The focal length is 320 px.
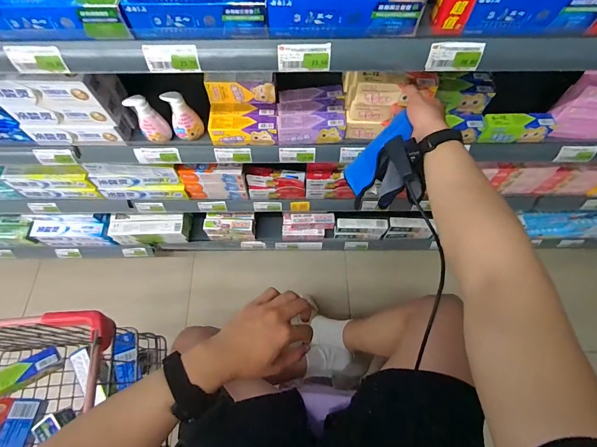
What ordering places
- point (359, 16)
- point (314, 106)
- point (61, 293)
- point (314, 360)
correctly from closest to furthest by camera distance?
point (359, 16) < point (314, 106) < point (314, 360) < point (61, 293)

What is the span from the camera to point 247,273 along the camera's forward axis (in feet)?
4.052

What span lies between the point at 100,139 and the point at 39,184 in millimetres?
326

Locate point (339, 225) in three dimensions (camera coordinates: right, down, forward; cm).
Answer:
(13.0, 0.6, 100.6)

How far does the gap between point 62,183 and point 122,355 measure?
56.2 centimetres

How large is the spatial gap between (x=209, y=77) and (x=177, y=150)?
173 mm

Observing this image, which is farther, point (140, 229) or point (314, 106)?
point (140, 229)

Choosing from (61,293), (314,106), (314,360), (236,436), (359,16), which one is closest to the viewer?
(359,16)

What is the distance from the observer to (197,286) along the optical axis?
119.6cm

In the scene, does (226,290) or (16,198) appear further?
(226,290)

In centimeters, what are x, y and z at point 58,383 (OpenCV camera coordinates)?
(-47.9, 32.0, 63.8)

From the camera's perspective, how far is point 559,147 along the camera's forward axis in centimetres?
72.4

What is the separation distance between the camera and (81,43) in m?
0.481

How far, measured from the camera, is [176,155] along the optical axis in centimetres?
71.5

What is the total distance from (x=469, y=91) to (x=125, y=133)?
0.718 m

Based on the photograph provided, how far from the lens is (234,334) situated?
0.409 m

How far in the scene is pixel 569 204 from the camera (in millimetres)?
992

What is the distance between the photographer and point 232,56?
0.487m

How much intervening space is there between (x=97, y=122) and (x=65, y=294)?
0.832m

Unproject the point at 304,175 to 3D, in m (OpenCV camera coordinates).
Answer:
(0.016, -0.129, 0.853)

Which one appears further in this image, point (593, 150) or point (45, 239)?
point (45, 239)

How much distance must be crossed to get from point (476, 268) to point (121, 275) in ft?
3.922

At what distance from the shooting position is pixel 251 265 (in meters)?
1.246
